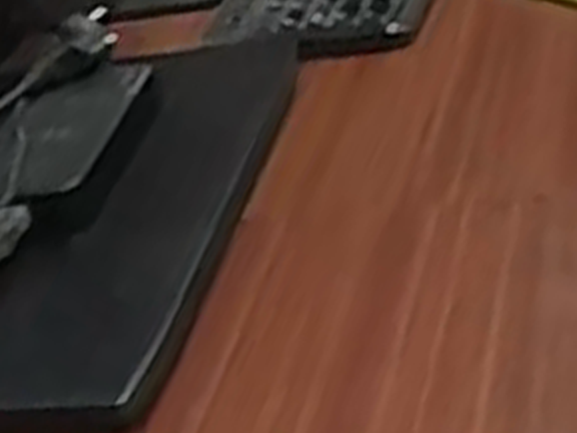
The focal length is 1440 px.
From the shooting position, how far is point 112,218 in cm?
83.2

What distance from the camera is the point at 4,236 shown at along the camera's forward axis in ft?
2.361

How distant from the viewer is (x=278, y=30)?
0.952 metres

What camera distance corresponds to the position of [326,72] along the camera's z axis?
940 millimetres

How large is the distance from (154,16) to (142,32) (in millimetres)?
35

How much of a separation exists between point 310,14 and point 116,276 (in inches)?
10.67

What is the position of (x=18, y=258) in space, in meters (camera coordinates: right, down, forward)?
(-0.136, 0.021, 0.727)

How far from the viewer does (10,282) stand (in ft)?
2.341

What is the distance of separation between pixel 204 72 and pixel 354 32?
0.369 feet

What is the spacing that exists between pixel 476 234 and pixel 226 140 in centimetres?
22.2

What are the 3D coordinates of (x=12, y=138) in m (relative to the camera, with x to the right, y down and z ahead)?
(-0.152, -0.043, 0.788)

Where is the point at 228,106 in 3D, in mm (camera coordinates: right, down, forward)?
(-37, -69, 895)

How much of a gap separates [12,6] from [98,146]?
0.720 feet

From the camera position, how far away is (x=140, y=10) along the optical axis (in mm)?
1065

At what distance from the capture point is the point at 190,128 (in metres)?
0.883

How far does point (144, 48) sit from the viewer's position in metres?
0.988

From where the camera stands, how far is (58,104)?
841mm
